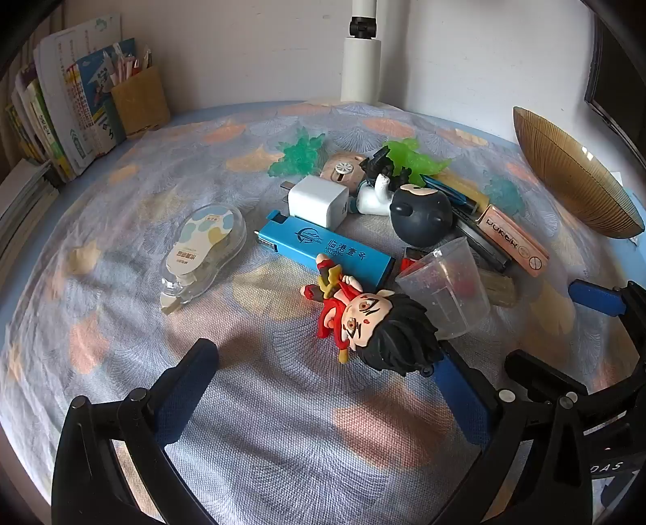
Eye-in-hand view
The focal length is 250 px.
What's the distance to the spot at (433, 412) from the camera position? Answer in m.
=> ~0.090 m.
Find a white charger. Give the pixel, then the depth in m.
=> (318, 200), 0.138 m
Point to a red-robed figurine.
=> (364, 320)
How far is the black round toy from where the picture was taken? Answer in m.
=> ~0.126 m.
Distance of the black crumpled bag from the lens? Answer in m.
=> I'd need a view that shows the black crumpled bag, and this one doesn't.
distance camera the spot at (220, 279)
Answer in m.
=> ~0.135 m.
